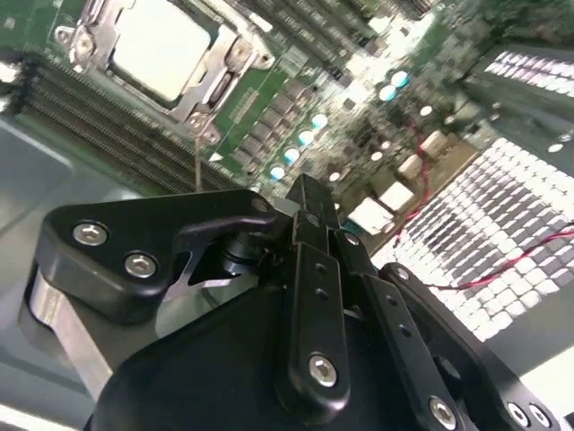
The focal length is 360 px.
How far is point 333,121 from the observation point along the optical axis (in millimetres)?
215

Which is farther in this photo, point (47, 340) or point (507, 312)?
point (507, 312)

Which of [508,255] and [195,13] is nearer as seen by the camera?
[508,255]

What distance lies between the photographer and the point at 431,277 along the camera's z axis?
16.8 centimetres

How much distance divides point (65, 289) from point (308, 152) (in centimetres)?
17.4

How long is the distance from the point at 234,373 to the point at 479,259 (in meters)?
0.128

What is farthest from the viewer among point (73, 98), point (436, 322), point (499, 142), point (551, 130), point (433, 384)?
point (73, 98)

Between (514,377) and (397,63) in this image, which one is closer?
(514,377)

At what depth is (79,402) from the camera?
0.123 m

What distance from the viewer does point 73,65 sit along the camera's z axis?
0.196 meters

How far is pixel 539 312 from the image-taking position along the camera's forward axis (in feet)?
0.388

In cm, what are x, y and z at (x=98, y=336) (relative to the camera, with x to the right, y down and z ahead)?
(-3.5, 2.3, 6.5)

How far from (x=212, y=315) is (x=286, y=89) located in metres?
0.160

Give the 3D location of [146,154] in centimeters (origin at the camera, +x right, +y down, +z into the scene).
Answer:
(-8.8, -3.7, 22.4)

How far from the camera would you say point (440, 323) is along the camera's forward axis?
0.325 ft

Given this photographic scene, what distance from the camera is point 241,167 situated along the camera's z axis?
0.752 ft

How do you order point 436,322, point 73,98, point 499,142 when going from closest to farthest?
point 436,322 < point 499,142 < point 73,98

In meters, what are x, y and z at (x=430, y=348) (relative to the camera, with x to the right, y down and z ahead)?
(0.041, 0.038, 0.099)

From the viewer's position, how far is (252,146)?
0.710ft

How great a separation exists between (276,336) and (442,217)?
14.1 cm

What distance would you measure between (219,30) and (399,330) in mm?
172

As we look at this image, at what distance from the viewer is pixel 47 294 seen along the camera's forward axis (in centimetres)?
7.0

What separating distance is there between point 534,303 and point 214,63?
0.599 ft
